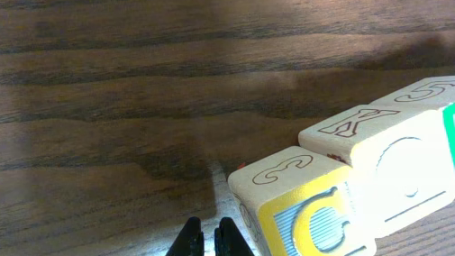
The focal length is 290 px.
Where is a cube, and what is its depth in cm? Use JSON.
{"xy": [383, 139], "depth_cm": 8.0}
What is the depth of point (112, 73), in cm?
9.3
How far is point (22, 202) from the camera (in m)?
0.093
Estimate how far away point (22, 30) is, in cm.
8.7
